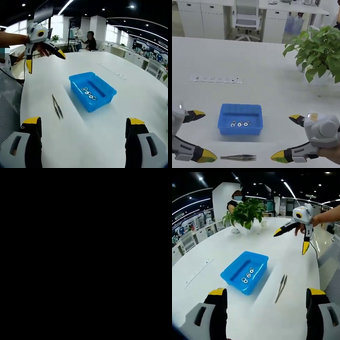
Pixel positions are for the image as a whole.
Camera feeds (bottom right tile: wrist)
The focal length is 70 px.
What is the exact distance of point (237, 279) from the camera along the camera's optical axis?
0.281 m

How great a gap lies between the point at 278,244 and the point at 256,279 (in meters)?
0.311

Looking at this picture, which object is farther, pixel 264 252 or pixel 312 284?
pixel 264 252

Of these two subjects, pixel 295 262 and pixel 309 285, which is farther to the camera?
pixel 295 262

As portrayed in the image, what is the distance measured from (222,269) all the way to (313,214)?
0.473 m

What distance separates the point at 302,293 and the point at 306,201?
681.5 centimetres

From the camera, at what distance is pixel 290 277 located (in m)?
0.261

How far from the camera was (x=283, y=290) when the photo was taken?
0.223 meters

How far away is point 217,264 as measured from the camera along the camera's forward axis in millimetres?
375

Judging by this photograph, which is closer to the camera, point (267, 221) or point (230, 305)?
point (230, 305)

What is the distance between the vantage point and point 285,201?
173.56 inches

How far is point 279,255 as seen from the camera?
1.232 ft

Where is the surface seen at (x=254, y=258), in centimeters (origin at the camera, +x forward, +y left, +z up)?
(33.6, 0.9, -1.0)

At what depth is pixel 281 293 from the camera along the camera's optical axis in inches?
8.44

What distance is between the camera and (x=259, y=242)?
0.523 metres

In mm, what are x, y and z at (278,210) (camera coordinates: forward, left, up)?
(5071, -1739, 3803)

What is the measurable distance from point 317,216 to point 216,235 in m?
1.037
